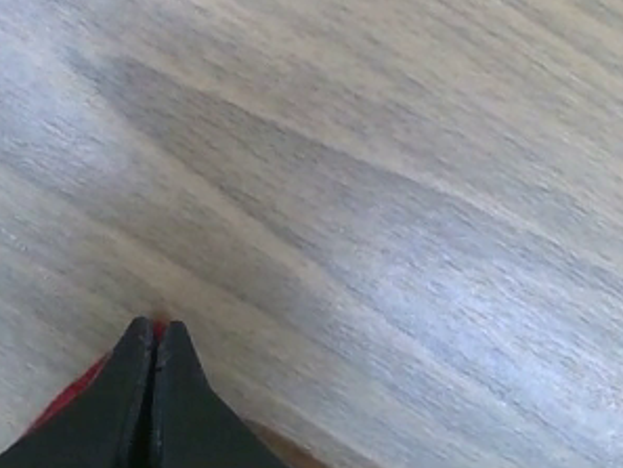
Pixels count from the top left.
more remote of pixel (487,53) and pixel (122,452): Pixel (487,53)
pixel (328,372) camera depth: 16 centimetres
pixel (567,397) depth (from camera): 16 centimetres
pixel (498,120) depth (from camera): 15 centimetres
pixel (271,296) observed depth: 15 centimetres
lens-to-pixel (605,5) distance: 15 centimetres
